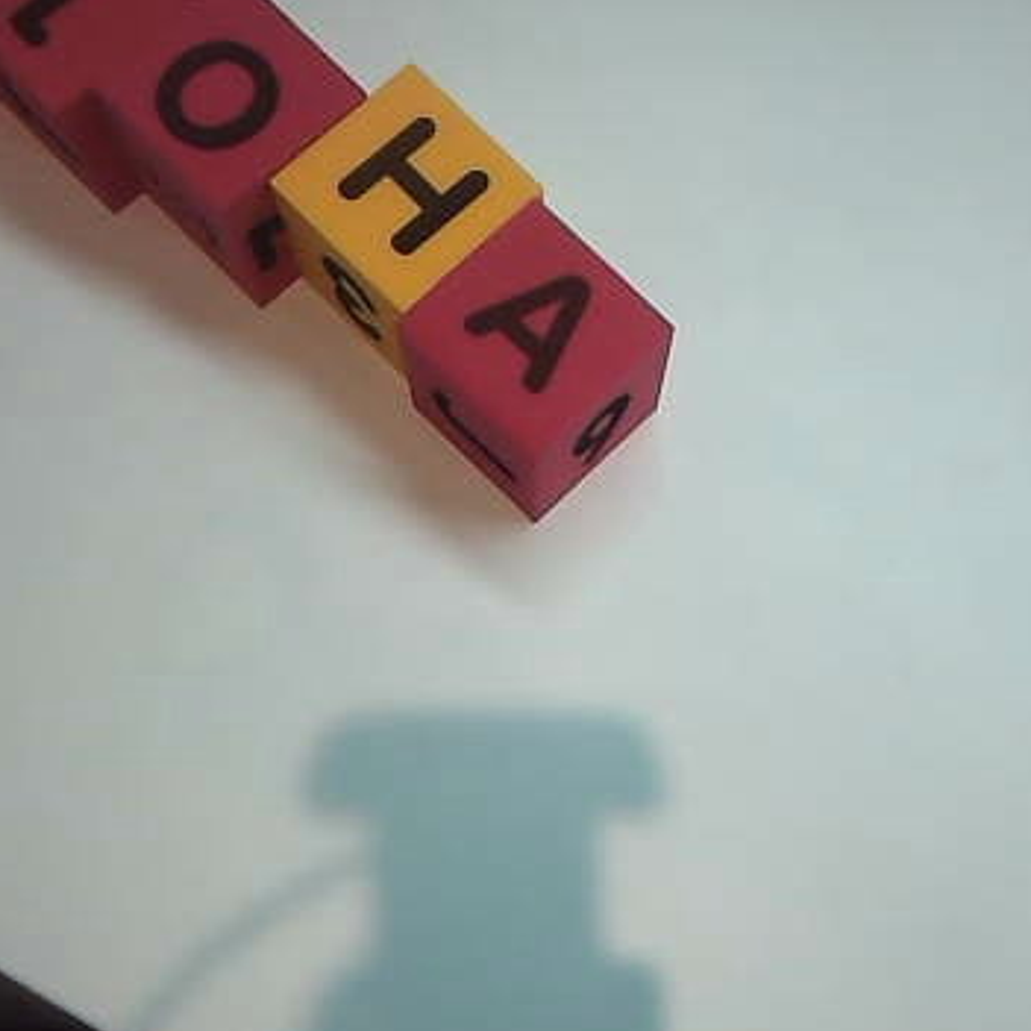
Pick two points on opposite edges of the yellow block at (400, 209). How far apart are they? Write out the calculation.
True span ≈ 4.7 cm
Opposite edges: (327, 136), (454, 263)
Apparent span = √((454 − 327)² + (263 − 136)²) = 180 px
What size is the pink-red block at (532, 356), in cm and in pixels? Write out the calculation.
True span ≈ 6.5 cm
Opposite edges: (449, 273), (619, 443)
Apparent span = √((619 − 449)² + (443 − 273)²) = 240 px
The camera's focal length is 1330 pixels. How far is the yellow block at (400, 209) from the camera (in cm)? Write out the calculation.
Distance = focal length × true span ÷ apparent span = 1330 × 4.7 ÷ 180 = 34.7 cm
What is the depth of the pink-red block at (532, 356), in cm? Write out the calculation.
Distance = focal length × true span ÷ apparent span = 1330 × 6.5 ÷ 240 = 36.0 cm
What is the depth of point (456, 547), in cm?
37.6
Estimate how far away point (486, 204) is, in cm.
34.2
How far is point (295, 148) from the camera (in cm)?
34.2
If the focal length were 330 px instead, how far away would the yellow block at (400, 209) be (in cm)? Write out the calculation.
Distance = focal length × true span ÷ apparent span = 330 × 4.7 ÷ 180 = 8.6 cm
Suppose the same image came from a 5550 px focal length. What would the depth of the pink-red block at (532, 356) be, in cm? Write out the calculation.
Distance = focal length × true span ÷ apparent span = 5550 × 6.5 ÷ 240 = 150.3 cm
